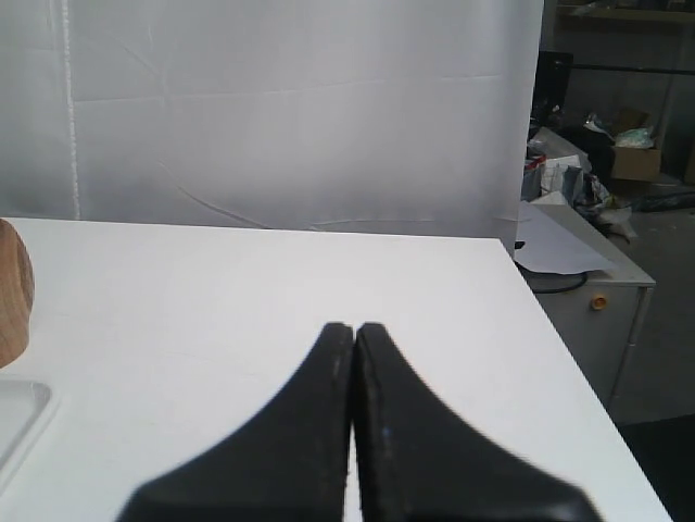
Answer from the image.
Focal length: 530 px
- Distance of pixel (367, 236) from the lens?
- 731mm
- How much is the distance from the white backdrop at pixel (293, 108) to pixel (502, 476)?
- 740mm
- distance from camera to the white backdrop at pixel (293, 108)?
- 763mm
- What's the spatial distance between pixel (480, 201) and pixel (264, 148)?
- 332mm
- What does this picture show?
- The picture shows a dark gripper above a largely empty white tabletop, with a pale sheet hanging behind it and a cluttered area to the right.
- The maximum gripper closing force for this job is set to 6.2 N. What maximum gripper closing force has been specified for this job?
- The specified maximum gripper closing force is 6.2 N.
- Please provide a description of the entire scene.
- A dark gripper extends over a mostly bare white table, with a brown, wood-like object and part of a pale tray at the left edge. A pale grey sheet hangs behind the table. To the right, a grey cabinet holds papers and assorted clutter, with a cardboard box visible in the dim area behind it.
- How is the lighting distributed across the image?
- The tabletop is brightly lit, whereas the background on the right is dim.
